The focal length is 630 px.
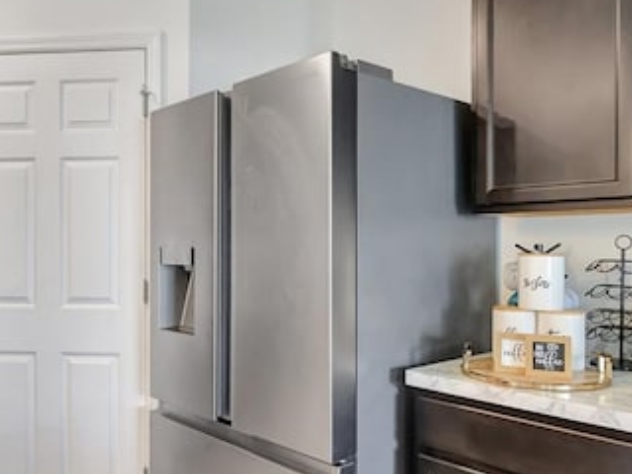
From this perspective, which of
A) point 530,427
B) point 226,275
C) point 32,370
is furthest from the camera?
point 32,370

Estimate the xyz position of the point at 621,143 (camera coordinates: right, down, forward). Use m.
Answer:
(0.81, -0.25, 1.82)

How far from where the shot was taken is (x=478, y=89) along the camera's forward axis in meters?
2.13

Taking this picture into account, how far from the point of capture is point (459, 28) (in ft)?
8.35

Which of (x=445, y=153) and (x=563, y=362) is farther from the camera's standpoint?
(x=445, y=153)

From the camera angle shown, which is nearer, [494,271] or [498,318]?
[498,318]

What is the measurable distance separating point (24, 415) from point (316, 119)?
1.82 meters

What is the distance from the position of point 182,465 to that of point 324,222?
1.07m

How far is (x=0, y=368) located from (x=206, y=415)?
1090 mm

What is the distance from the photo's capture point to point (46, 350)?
8.34ft

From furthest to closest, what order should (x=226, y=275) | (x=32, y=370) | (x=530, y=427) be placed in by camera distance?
1. (x=32, y=370)
2. (x=226, y=275)
3. (x=530, y=427)

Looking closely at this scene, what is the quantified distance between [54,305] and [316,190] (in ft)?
4.74

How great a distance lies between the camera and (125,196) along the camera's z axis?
2.58m

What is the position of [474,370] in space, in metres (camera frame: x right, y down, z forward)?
(0.44, 0.38, 1.84)

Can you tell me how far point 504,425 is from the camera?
167 centimetres

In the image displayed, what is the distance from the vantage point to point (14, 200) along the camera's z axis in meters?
2.57

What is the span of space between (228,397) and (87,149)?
1.25 m

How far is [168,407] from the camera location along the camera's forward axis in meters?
2.24

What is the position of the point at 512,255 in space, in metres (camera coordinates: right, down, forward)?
(0.69, 0.07, 2.33)

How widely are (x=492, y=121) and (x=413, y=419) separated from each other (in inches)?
37.9

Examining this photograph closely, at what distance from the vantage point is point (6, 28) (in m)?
2.58

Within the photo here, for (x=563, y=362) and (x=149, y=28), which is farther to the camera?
(x=149, y=28)

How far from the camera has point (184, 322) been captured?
7.30 feet
